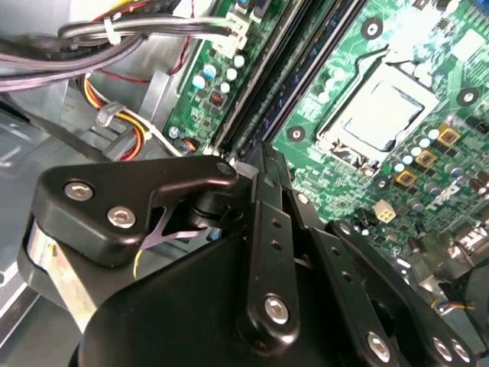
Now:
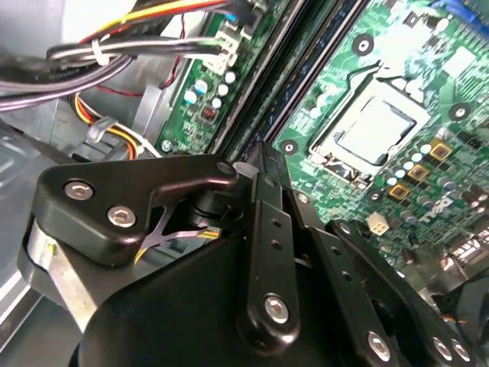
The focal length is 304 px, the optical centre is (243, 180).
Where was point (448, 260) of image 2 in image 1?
[455, 248]
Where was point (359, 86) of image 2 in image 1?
[367, 71]
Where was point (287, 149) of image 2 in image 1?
[295, 135]
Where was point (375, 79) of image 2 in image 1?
[384, 63]
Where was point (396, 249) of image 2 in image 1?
[402, 238]
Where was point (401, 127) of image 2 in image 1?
[409, 112]
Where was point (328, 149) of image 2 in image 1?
[335, 135]
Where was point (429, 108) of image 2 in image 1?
[438, 93]
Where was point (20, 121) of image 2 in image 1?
[30, 103]
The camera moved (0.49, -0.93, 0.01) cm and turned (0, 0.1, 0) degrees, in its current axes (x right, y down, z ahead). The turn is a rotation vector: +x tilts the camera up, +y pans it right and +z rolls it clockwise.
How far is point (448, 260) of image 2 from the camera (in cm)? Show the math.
Same point in image 1: (455, 248)
Lens distortion: small
Corrected for the turn = (455, 248) rotated by (0, -0.1, 0) degrees = (454, 248)
Shift in y = 248 - 260 = -12 px
Pixels from centre = 248 - 180 = 68 px
Depth = (focal length × move down - pixels from centre × move ahead) / shift = (304 × (-0.93) - 68 × 0.01) / (-12) = (-282.72 - 0.68) / (-12) = -283.4 / (-12) = 23.6 cm
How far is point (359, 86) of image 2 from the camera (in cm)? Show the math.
Same point in image 1: (367, 71)
Lens distortion: small
Corrected for the turn = (367, 71) rotated by (0, -0.1, 0) degrees = (366, 71)
Shift in y = 71 - 86 = -15 px
Pixels from centre = 71 - 180 = -109 px
Depth = (focal length × move down - pixels from centre × move ahead) / shift = (304 × (-0.93) - (-109) × 0.01) / (-15) = (-282.72 - (-1.09)) / (-15) = -281.63 / (-15) = 18.8 cm
